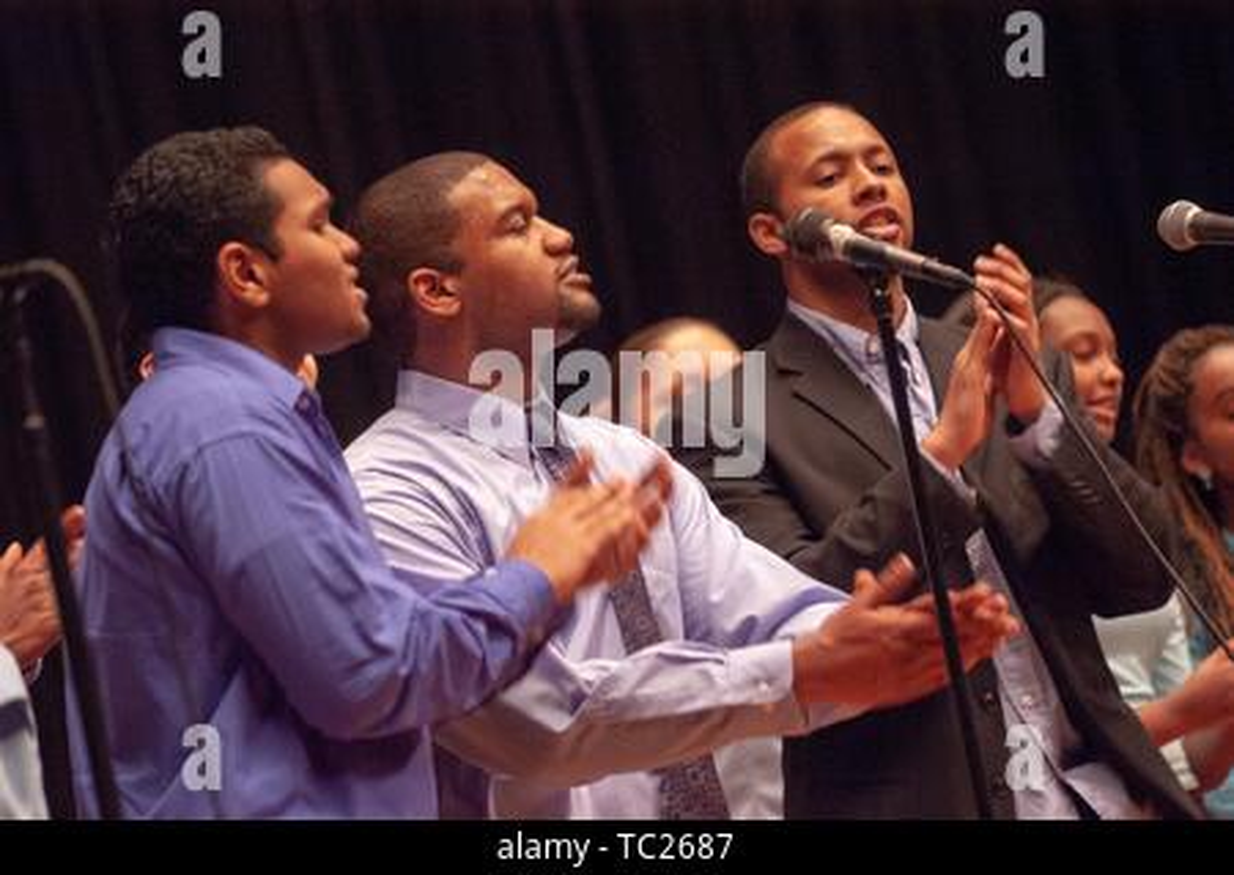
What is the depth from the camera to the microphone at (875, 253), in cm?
550.8
